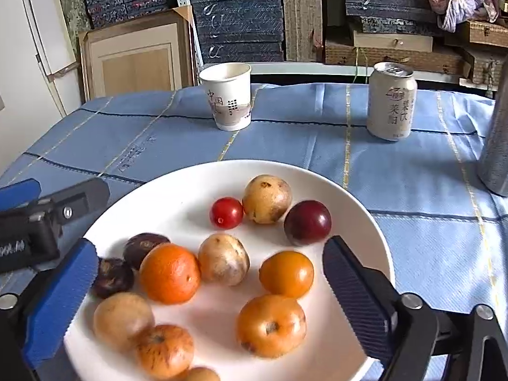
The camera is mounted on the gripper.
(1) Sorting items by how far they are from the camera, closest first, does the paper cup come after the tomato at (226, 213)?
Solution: yes
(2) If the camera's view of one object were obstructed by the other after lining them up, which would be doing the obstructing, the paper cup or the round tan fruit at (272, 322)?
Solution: the round tan fruit
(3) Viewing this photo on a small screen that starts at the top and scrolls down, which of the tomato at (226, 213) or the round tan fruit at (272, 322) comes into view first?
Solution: the tomato
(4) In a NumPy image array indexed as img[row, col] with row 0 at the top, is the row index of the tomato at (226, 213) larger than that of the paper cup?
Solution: yes
